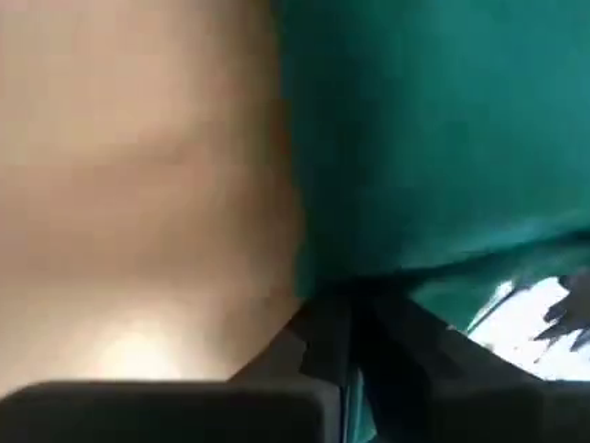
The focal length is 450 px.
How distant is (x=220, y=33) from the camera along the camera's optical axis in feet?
0.201

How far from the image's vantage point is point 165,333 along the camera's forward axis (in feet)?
0.260

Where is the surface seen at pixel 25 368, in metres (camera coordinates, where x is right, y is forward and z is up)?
(-0.038, 0.065, -0.021)

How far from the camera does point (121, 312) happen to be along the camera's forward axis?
71mm

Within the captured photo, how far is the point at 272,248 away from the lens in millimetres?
88

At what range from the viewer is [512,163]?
11.3 centimetres

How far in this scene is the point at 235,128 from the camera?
70 millimetres

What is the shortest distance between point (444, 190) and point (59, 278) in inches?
3.24

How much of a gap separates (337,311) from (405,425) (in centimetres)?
2.2

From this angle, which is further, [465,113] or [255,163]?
[465,113]

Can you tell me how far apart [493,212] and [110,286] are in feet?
0.311

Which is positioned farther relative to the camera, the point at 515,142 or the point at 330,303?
the point at 515,142

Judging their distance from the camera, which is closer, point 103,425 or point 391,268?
point 103,425

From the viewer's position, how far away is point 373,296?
9.0 centimetres

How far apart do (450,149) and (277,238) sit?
0.153 feet

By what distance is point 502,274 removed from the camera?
0.128 m

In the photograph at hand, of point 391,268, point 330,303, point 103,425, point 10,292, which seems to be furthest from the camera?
point 391,268

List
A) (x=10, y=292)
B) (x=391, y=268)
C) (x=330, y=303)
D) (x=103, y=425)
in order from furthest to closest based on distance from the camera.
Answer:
(x=391, y=268)
(x=330, y=303)
(x=10, y=292)
(x=103, y=425)

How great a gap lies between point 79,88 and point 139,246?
24 mm

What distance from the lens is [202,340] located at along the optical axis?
0.284 ft

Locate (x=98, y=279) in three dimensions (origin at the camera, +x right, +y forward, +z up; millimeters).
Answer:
(-28, 66, -8)

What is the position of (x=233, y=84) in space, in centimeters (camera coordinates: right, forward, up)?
(-0.9, 6.6, 2.0)
